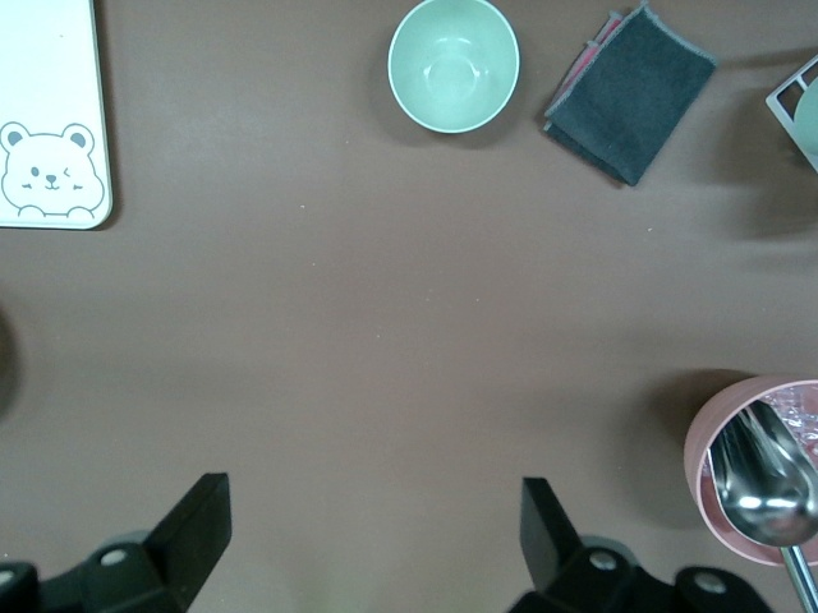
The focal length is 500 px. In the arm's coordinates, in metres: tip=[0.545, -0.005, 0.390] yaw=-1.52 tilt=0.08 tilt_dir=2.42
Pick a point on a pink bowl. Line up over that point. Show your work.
Pink bowl: pixel (720, 409)
Spot straight below the gripper: (418, 301)
Offset right in the image ~ 0.297 m
Offset up in the image ~ -0.098 m
Image right, in the arm's axes = (cos(yaw), sin(yaw)) = (cos(-1.52), sin(-1.52)) = (0.051, -0.999)
Image up, in the arm's axes = (-sin(yaw), cos(yaw)) = (0.999, 0.051)
Move = offset right * image right + offset up * image up = 0.297 * (0.051, -0.999) + (-0.098) * (0.999, 0.051) = (-0.083, -0.302) m
New position = tip + move = (0.545, -0.005) + (-0.083, -0.302) = (0.462, -0.307) m
Length of the move = sqrt((-0.083)**2 + (-0.302)**2) = 0.313 m
Lined up before moving (within 0.02 m)? 0.313 >= 0.02, so no
